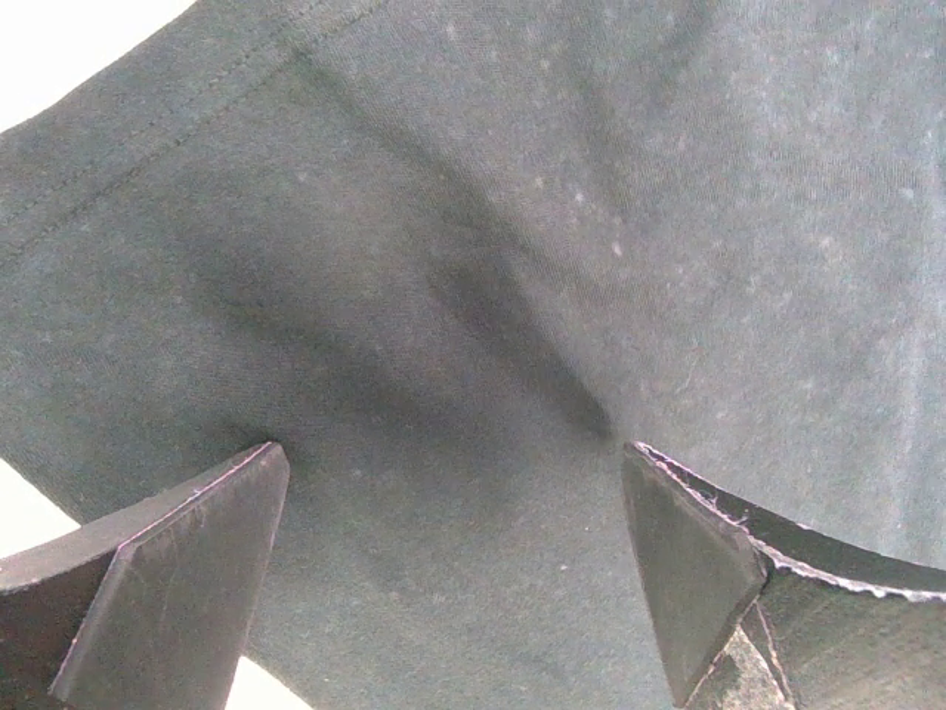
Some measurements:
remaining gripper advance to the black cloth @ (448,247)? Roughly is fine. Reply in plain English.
The gripper's remaining advance to be level with the black cloth @ (448,247) is 0.03 m.
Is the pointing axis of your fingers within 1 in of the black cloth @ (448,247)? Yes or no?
no
